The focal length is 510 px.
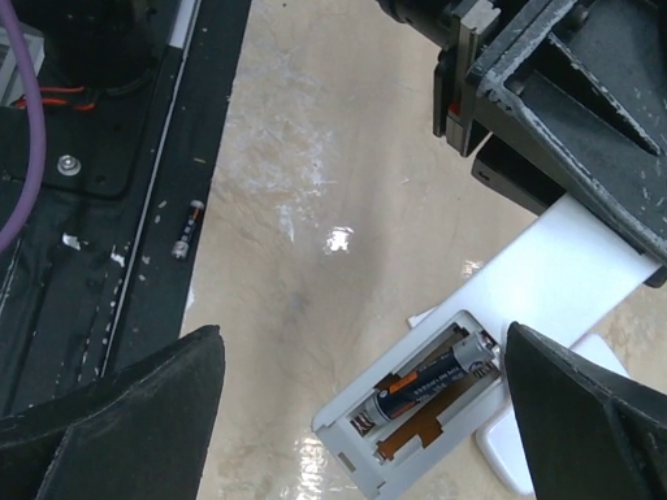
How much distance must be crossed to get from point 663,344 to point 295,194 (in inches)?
13.02

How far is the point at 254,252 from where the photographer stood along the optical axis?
357 millimetres

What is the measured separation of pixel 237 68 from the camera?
1.344 ft

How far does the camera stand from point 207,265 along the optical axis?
34.6cm

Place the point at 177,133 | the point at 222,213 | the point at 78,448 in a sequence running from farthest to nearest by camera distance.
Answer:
the point at 177,133 → the point at 222,213 → the point at 78,448

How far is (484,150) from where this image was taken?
0.185 metres

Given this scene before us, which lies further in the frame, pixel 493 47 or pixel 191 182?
pixel 191 182

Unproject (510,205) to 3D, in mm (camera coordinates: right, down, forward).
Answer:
(148, -37, 419)

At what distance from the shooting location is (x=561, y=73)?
0.476 ft

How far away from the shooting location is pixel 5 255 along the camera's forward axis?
1.032ft

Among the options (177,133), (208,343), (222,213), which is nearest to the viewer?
(208,343)

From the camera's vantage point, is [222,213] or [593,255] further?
[222,213]

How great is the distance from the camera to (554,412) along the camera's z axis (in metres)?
0.106

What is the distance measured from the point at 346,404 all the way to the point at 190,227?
235 millimetres

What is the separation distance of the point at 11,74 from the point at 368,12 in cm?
27.8

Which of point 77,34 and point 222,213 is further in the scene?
point 222,213

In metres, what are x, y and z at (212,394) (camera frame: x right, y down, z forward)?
(-0.032, 0.039, 0.138)

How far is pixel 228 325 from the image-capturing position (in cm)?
33.7

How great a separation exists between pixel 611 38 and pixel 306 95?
0.943ft

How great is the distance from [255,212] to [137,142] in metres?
0.090

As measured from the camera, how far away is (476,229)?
40.4 cm

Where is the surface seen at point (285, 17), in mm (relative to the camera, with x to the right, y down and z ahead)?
(-39, -191, 431)

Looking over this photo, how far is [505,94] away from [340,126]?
0.913 ft
